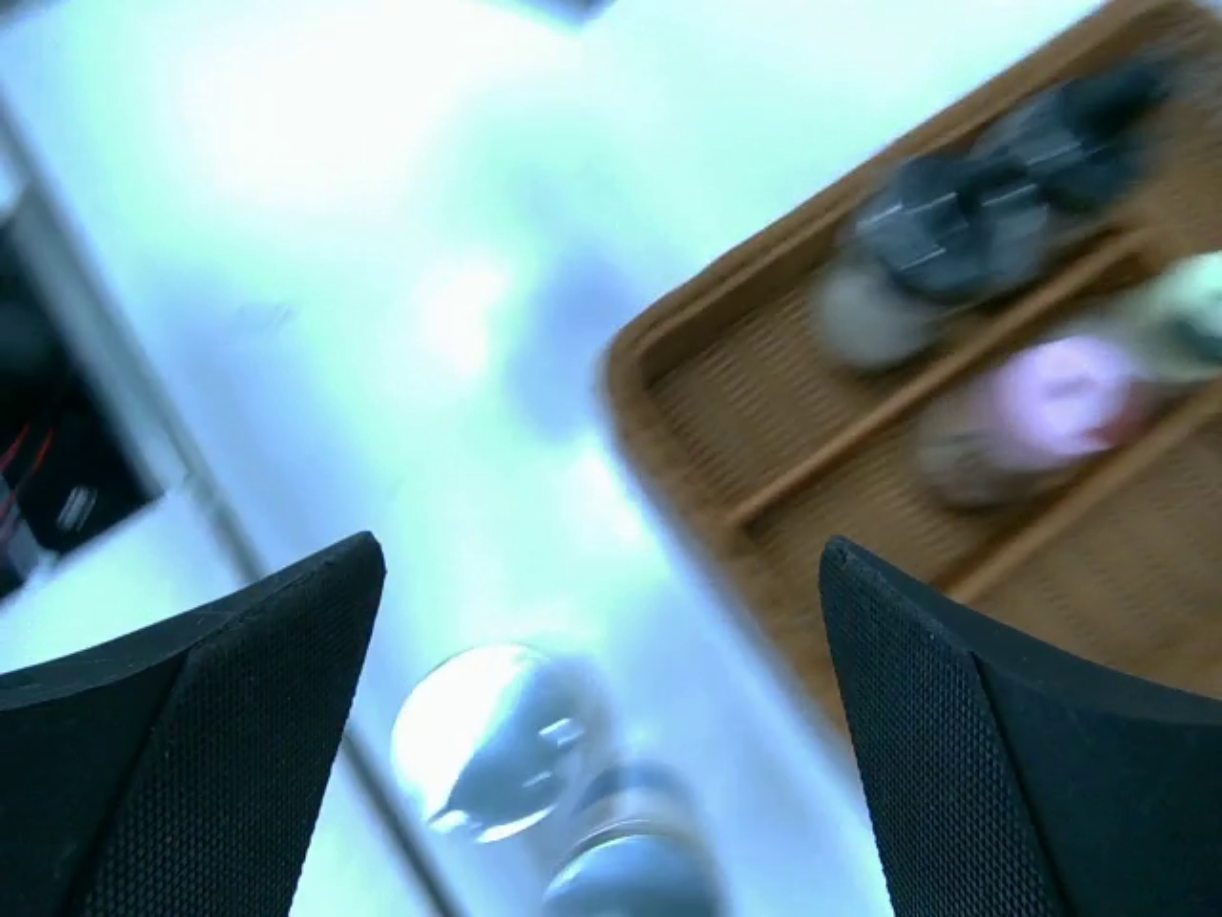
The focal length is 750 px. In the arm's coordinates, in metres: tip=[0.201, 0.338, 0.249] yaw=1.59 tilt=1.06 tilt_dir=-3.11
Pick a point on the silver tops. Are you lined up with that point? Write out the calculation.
Silver tops: pixel (485, 747)
Spot straight below the gripper: (631, 580)
Gap right in the picture ~ -0.040 m
Gap up in the picture ~ -0.054 m
Picture right, in the arm's axes = (cos(yaw), sin(yaw)) = (cos(1.59), sin(1.59)) = (-0.019, 1.000)
Picture up, in the arm's axes = (-sin(yaw), cos(yaw)) = (-1.000, -0.019)
Move = gap right * picture right + gap up * picture up = -0.040 * (-0.019, 1.000) + (-0.054) * (-1.000, -0.019) = (0.055, -0.039) m
Goal = tip + move = (0.201, 0.338) + (0.055, -0.039) = (0.256, 0.299) m
Distance to move = sqrt(0.055**2 + (-0.039)**2) = 0.067 m
Lined up (within 0.02 m)? 0.067 >= 0.02, so no
